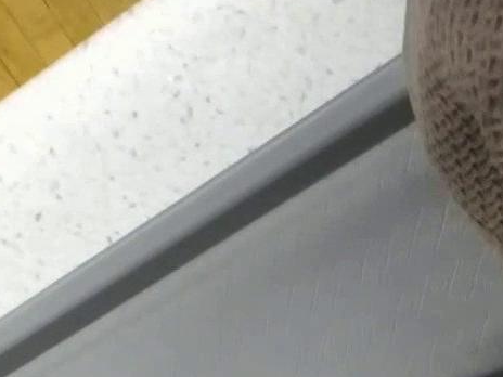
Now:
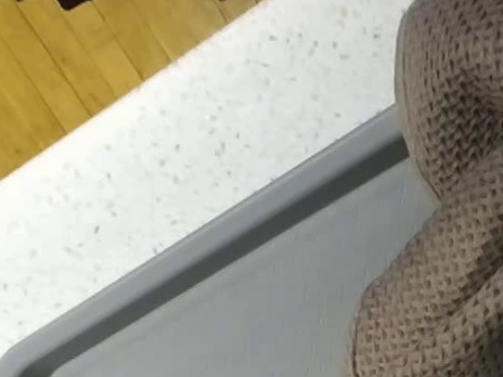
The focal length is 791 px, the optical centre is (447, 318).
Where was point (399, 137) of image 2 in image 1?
[404, 100]
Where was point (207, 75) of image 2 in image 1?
[169, 25]
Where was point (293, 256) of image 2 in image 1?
[276, 243]
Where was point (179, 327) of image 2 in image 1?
[140, 331]
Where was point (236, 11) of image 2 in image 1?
out of view
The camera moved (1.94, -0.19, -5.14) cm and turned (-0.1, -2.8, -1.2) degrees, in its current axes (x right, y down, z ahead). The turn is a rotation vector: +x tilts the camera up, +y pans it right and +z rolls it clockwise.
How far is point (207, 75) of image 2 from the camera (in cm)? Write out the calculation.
Same point in image 1: (169, 25)
Lens distortion: small
With the camera's turn undone = (169, 25) rotated by (0.1, 2.8, 1.2) degrees = (218, 23)
Parallax in y = 23 - 75 = -52 px
Pixels from centre = 23 - 318 = -295 px
Depth = (focal length · move down - pixels from centre · move ahead) / parallax = (791 · (-0.19) - (-295) · (-5.14)) / (-52) = (-150.29 - 1516.3) / (-52) = -1666.59 / (-52) = 32.0 cm
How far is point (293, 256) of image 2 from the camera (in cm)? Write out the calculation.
Same point in image 1: (276, 243)
Lens distortion: small
With the camera's turn undone = (276, 243) rotated by (0.1, 2.8, 1.2) degrees = (318, 239)
Parallax in x = 318 - 293 = 25 px
Pixels from centre = 318 - 447 = -129 px
Depth = (focal length · move right - pixels from centre · move ahead) / parallax = (791 · 1.94 - (-129) · (-5.14)) / 25 = (1534.54 - 663.06) / 25 = 871.48 / 25 = 34.9 cm
